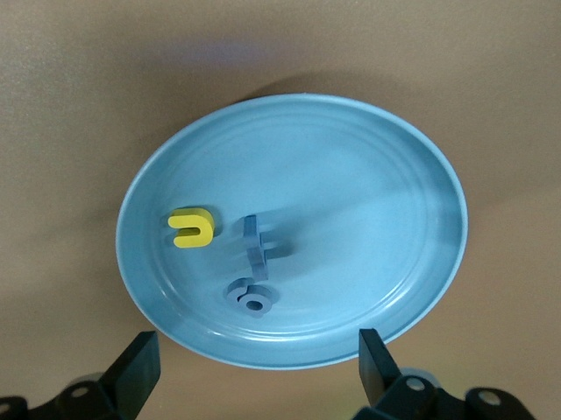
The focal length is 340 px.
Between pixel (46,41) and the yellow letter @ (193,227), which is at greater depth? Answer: yellow letter @ (193,227)
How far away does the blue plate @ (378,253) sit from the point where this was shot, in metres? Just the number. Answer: 0.219
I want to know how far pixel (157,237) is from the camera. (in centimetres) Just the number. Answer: 19.9
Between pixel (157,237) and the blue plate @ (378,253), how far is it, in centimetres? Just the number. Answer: 13.7
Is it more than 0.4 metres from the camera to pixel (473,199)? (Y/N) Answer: N.
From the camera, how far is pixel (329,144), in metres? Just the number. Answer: 0.178
